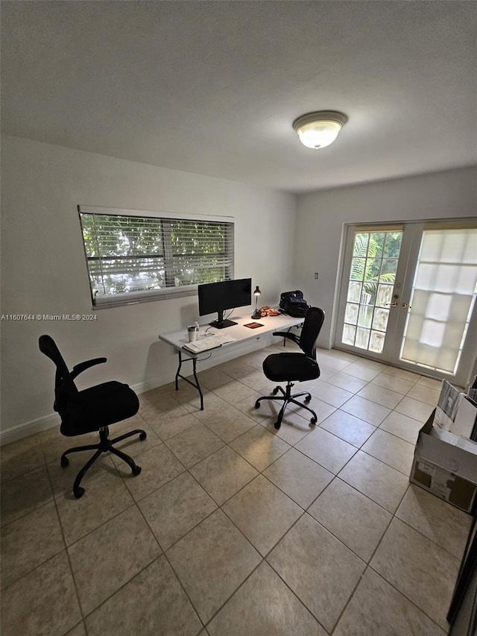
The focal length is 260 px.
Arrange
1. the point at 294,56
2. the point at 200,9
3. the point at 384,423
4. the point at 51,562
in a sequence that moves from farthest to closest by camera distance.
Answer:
the point at 384,423 → the point at 51,562 → the point at 294,56 → the point at 200,9

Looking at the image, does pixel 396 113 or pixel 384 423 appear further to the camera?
pixel 384 423

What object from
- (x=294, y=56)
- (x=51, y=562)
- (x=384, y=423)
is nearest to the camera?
(x=294, y=56)

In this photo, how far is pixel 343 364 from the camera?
12.0 feet

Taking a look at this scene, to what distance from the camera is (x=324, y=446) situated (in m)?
2.16

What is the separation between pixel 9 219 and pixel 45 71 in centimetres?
118

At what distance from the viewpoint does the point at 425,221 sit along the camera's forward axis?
119 inches

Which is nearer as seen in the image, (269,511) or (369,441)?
(269,511)

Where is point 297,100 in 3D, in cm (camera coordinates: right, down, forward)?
(32, -120, 141)

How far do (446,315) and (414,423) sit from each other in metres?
1.42

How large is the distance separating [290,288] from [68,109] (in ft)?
11.6

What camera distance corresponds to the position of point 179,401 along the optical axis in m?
2.78

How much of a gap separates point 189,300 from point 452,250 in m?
3.07

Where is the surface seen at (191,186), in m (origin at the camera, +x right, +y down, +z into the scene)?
(-0.52, -1.46, 2.86)

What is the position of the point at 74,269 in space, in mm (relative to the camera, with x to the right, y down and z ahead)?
(-1444, -426, 2254)

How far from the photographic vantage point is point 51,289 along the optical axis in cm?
218

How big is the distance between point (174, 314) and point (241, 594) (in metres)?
2.37

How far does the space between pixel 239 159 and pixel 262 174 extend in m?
0.59

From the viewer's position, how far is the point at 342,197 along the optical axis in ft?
11.8

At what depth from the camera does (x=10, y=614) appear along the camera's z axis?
1172 mm

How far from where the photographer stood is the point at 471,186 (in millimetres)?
2631

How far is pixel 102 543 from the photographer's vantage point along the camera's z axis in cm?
146

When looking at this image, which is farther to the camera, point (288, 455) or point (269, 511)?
point (288, 455)
